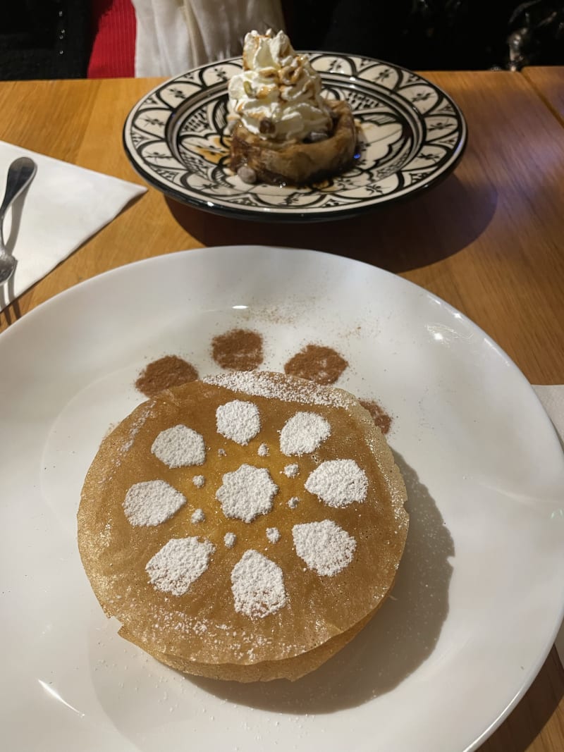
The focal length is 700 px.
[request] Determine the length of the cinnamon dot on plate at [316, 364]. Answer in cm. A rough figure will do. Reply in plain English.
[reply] Around 3 centimetres, longest side.
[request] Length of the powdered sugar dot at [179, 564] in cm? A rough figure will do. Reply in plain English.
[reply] Estimated 3 centimetres.
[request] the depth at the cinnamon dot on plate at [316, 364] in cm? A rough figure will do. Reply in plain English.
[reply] Around 37 centimetres.
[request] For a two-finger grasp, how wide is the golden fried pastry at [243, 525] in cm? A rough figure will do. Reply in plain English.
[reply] About 14 centimetres across.
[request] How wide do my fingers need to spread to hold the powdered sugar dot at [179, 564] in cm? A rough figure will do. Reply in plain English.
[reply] My estimate is 2 centimetres.
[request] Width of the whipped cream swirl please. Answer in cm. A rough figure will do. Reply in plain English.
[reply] I'd put it at 8 centimetres.
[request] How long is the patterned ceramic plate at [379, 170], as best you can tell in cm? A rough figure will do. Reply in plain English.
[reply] Around 22 centimetres, longest side.
